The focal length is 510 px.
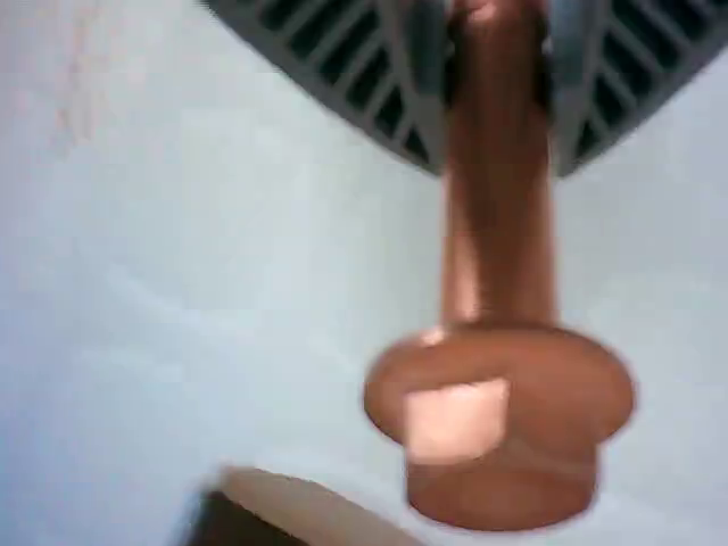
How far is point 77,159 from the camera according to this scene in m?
0.227

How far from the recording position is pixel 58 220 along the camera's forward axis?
23.1cm

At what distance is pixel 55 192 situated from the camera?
228 millimetres

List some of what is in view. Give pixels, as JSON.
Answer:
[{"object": "copper bolt", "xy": [501, 342]}]

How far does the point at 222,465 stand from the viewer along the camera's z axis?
267 mm

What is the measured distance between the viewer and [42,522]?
0.250 metres
